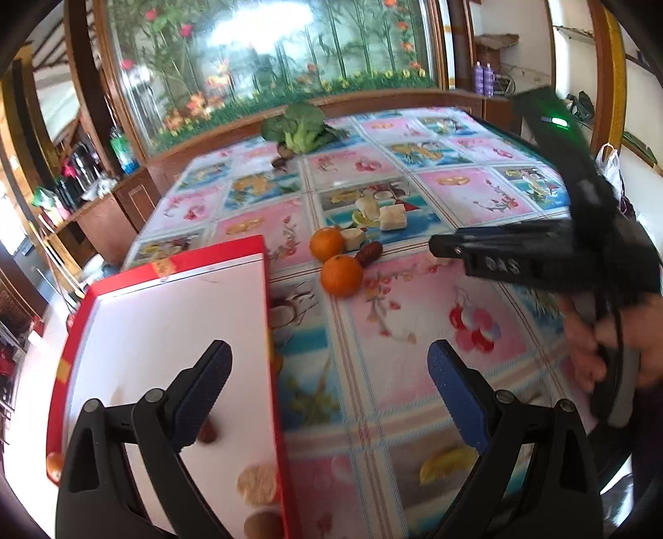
Tell me the distance from the viewpoint to the surface at <161, 242>. Use mm.
Answer:
322 millimeters
I need to know if the surface at <268, 305> is closer than 100 millimeters to the camera. True or false?
Answer:
False
When you look at this photo, can you tell me which of the two, the surface at <270, 474> or the surface at <429, 201>, is positioned farther away from the camera that took it?
Answer:
The surface at <429, 201>
Determine whether the surface at <156, 337> is positioned farther from the camera than the surface at <277, 123>. True or false?
Answer:
False
How far from the camera would you say the surface at <290, 211> is? Use mm.
Answer:
312 millimeters
If you stretched a string from the surface at <277, 123> straight to the surface at <156, 337>, how long would it be? Use mm.
Answer:
414 millimeters
Please give distance of the surface at <290, 211> from the surface at <270, 474>. Use mm.
Answer:
280 millimeters
Compute the norm of the vector from the surface at <161, 242> to the surface at <429, 201>. Use mm.
Answer:
377 millimeters
